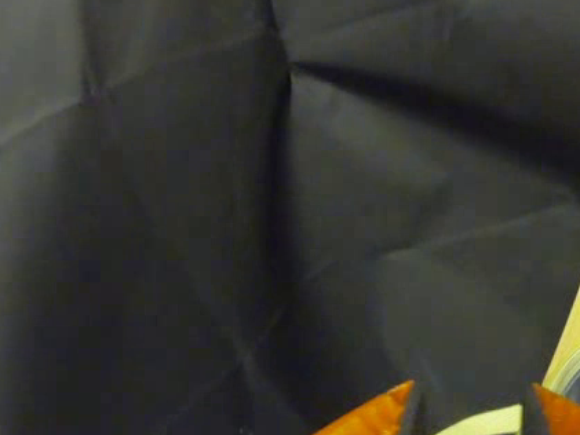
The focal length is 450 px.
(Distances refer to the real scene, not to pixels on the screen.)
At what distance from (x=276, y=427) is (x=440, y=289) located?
0.370 meters

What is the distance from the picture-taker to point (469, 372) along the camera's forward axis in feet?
2.192

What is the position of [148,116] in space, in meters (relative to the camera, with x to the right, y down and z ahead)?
(-0.201, -0.145, 0.563)

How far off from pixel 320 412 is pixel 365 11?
27.49 inches

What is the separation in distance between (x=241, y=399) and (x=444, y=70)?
60.3cm

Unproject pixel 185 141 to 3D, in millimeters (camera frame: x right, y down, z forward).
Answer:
(-150, -113, 592)

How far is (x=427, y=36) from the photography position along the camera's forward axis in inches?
20.28

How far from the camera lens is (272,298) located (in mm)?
656

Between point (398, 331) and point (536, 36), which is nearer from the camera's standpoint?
point (536, 36)

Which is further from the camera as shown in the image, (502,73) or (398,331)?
(398,331)

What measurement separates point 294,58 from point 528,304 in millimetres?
592

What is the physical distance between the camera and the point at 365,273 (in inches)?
27.20

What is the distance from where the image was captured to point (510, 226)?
1.939 feet

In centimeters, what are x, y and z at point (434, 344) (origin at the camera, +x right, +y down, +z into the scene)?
(22.9, 24.5, 68.2)

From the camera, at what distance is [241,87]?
2.056ft

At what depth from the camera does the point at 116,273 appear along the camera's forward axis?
544 mm

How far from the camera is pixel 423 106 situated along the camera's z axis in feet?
1.925

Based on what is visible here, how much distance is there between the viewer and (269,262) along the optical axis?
2.146ft

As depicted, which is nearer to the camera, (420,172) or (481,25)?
(481,25)

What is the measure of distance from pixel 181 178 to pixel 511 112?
17.75 inches

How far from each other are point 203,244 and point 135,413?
0.937 feet
